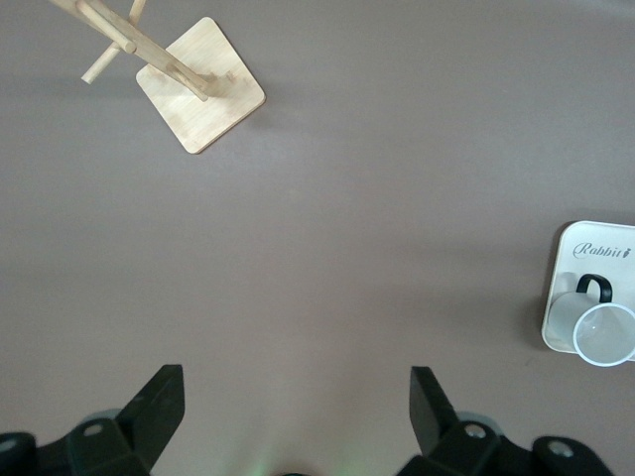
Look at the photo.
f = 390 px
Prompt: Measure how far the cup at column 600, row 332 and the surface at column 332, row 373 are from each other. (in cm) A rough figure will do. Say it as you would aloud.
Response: forty-six centimetres

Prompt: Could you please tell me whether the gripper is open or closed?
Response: The gripper is open.

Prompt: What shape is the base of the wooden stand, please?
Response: The base is a square with rounded corners.

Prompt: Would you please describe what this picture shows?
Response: A black robot gripper is over a plain grey surface, with a wooden stand with pegs at the upper left and a white mug with a black handle on a white tray at the right.

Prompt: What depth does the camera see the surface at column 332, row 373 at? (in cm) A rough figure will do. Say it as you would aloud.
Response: sixty-eight centimetres

